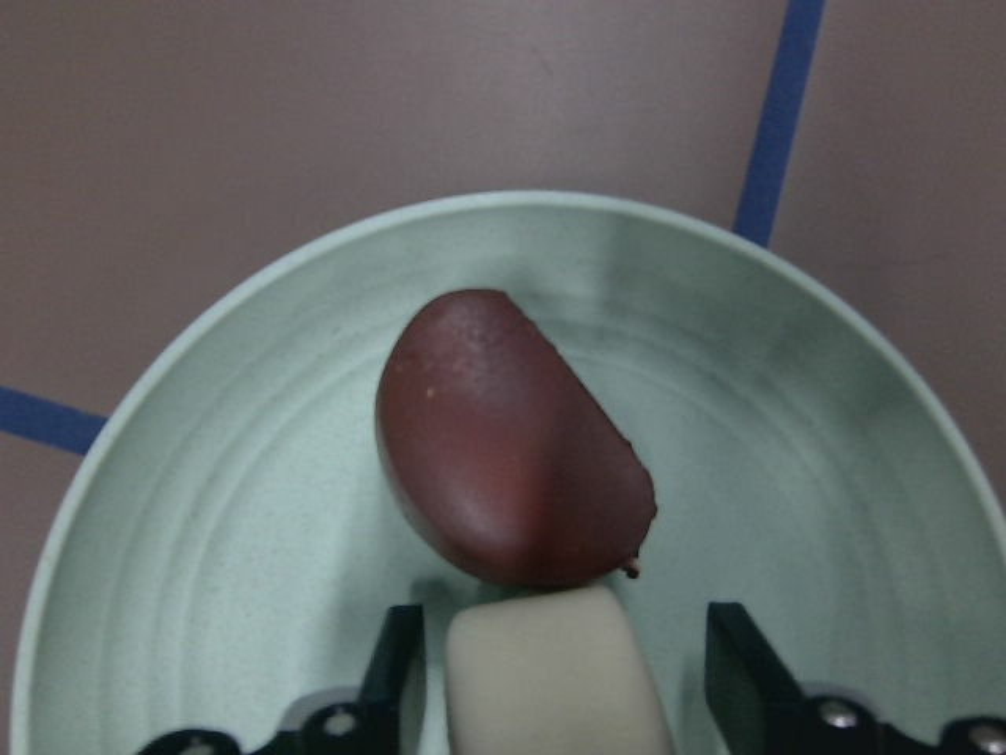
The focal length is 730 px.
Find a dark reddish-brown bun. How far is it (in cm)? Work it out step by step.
Location: (503, 449)
Opposite edges: (403, 333), (595, 578)
Size in the image = √((595 - 403)² + (578 - 333)²) = 311 px
Real size ≈ 5.8 cm
Depth = focal length · real size / size in the image = 730 · 5.8 / 311 = 13.6 cm
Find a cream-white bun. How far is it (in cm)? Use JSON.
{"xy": [544, 677], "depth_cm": 11.8}
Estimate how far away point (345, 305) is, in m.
0.163
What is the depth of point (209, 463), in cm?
15.8
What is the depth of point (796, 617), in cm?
16.6
